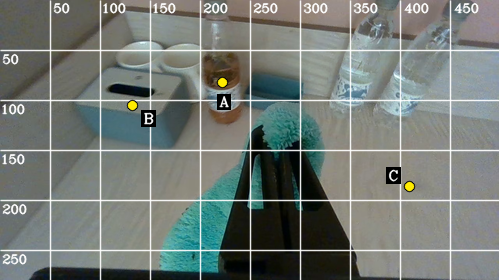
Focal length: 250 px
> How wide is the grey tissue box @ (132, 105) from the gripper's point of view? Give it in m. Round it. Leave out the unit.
0.14
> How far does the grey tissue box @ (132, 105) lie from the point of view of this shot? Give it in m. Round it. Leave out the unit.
0.42
